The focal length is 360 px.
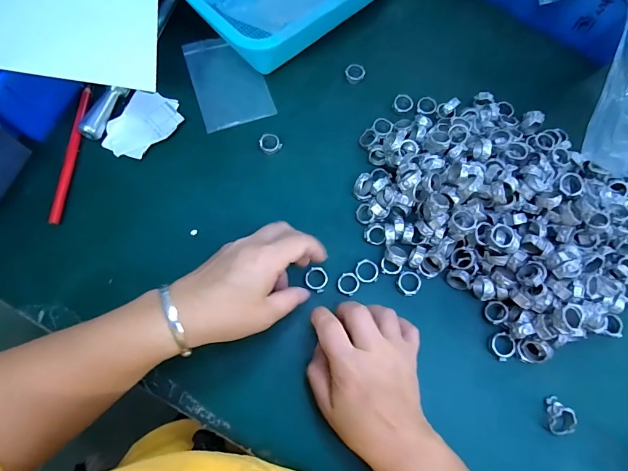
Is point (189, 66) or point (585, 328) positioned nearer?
point (585, 328)

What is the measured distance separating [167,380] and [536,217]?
371 millimetres

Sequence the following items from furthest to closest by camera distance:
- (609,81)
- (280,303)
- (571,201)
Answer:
(609,81), (571,201), (280,303)

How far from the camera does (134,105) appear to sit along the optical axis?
395 mm

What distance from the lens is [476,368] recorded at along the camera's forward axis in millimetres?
331

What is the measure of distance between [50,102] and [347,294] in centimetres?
36.2

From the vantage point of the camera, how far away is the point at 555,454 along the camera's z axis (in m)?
0.310

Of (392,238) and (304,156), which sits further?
(304,156)

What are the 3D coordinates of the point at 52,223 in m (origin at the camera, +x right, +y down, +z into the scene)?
(-0.256, -0.012, 0.349)

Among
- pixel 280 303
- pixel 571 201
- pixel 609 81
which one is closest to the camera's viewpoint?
pixel 280 303

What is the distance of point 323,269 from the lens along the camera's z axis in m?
0.346

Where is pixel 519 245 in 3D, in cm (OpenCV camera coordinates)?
(18.4, 0.9, 32.0)

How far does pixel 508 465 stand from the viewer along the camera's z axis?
1.006 ft

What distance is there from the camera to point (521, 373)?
0.324m

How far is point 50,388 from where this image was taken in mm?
223

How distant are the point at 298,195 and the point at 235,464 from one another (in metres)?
0.242

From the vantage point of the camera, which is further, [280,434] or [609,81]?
[609,81]

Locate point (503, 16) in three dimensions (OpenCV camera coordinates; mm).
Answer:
(236, -273, 445)

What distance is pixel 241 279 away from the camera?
25.4 centimetres

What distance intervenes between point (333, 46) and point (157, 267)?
1.058 feet

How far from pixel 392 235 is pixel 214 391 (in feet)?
0.715

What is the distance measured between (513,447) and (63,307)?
0.425 metres

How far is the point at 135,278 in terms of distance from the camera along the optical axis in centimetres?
34.7
